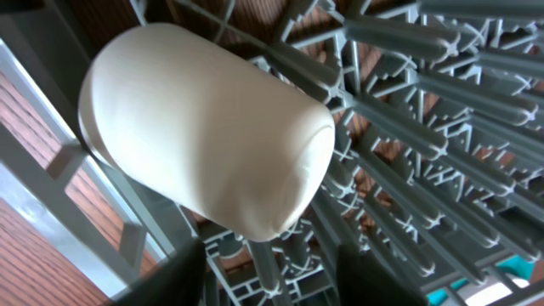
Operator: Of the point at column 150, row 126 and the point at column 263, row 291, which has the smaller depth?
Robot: point at column 150, row 126
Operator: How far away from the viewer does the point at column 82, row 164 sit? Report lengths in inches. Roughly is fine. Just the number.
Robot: 5
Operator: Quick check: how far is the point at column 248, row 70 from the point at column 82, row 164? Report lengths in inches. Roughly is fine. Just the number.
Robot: 3
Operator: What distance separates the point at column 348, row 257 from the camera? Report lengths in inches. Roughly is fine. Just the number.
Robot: 3
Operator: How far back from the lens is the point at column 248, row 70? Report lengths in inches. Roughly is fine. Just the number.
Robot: 4
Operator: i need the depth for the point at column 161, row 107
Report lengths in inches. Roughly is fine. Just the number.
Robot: 4
